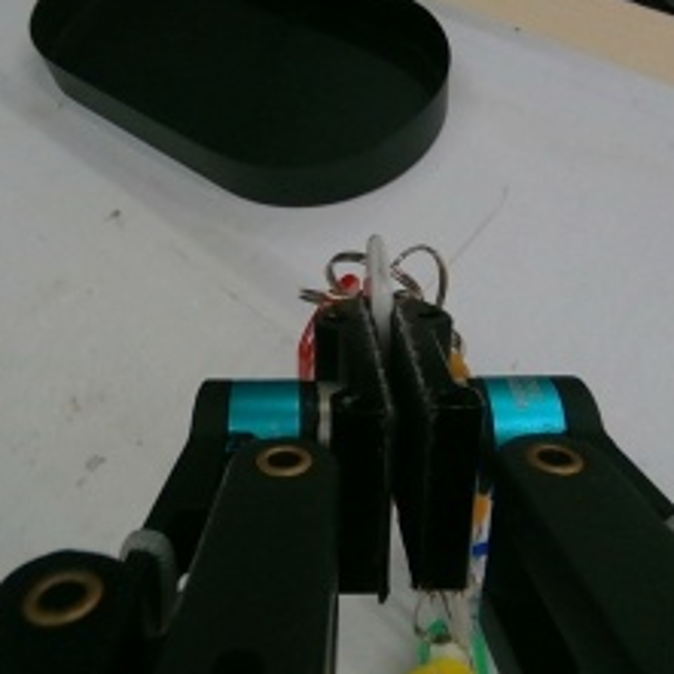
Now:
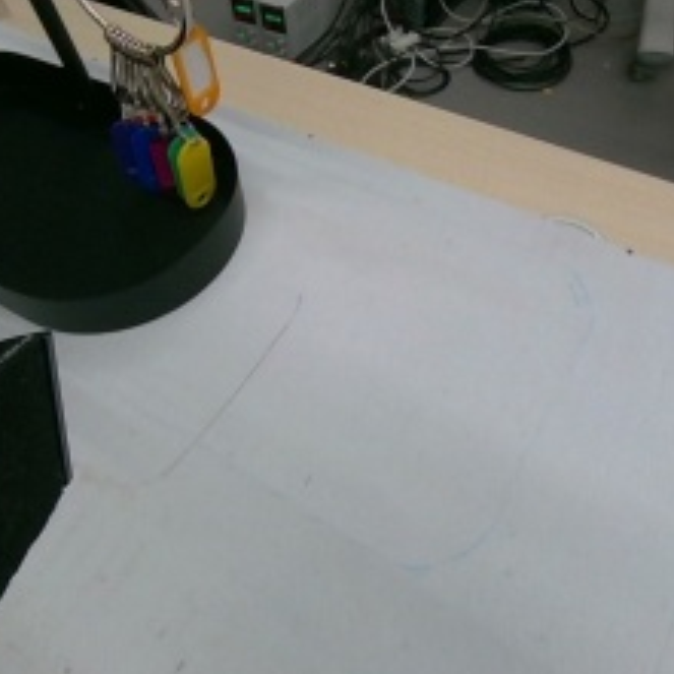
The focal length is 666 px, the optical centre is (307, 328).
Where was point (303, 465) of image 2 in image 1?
[509, 350]
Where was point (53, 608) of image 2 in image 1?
hidden
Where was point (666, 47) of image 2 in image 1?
out of view
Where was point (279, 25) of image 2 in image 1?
out of view
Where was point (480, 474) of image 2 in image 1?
out of view
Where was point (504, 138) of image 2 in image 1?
out of view
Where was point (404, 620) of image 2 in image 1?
hidden
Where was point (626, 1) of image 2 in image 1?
out of view
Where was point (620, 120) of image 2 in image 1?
out of view
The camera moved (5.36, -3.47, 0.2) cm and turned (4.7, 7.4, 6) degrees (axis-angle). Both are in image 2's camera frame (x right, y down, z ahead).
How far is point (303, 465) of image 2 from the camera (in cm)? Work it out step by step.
Same point in image 1: (509, 350)
Lens distortion: small
Without the rotation = (509, 350) rotated by (-4.7, -7.4, -6) degrees = (423, 387)
Parallax in x = 423 - 303 = 120 px
Pixels from centre = 423 - 307 = 116 px
Depth = (focal length × move right - pixels from centre × move ahead) / parallax = (666 × 5.36 - 116 × 0.2) / 120 = (3569.76 - 23.2) / 120 = 3546.56 / 120 = 29.6 cm
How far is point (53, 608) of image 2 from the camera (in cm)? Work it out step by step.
Same point in image 1: hidden, so can't triangulate
Depth by eye ≈ 27.0 cm
